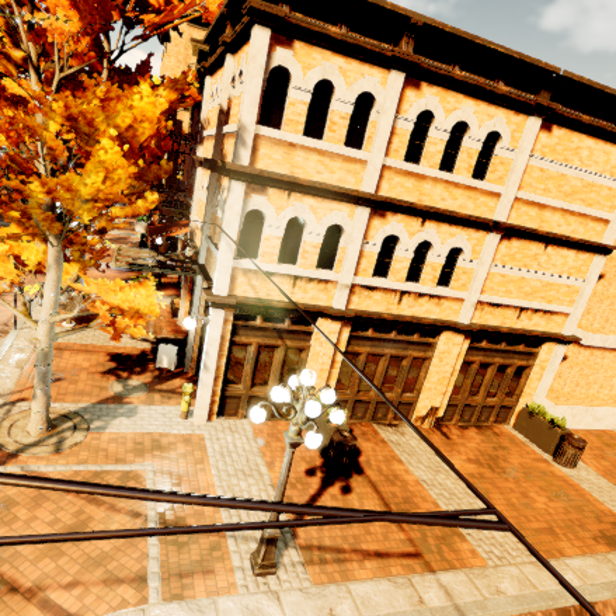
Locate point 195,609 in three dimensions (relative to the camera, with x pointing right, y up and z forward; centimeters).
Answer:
(-167, -448, 628)

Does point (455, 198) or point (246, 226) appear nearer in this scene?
point (246, 226)

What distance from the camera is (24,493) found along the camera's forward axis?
7614mm

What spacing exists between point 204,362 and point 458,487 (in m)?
6.90

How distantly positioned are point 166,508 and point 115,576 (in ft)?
5.36

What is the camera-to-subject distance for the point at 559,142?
475 inches

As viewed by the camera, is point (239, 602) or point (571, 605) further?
point (571, 605)

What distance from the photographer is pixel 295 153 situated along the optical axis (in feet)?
32.5

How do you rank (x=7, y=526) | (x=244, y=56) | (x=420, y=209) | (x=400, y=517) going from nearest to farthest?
(x=400, y=517)
(x=7, y=526)
(x=244, y=56)
(x=420, y=209)

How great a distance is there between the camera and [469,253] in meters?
12.2

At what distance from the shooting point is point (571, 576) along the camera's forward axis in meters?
8.86

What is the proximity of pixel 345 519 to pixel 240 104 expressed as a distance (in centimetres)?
921

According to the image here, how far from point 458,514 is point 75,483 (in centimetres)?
160

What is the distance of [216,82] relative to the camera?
13.9 metres

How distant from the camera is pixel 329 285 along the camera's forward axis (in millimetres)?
11184

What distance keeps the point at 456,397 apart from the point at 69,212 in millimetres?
11754

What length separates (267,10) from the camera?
8596 millimetres

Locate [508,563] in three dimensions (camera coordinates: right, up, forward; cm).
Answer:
(395, -508, 878)

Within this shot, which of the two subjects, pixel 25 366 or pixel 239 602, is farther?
pixel 25 366

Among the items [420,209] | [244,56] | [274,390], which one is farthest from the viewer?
[420,209]

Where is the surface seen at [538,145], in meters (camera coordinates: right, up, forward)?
(5.72, 4.03, 11.89)

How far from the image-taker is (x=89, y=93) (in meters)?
7.01

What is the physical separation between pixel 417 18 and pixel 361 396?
353 inches
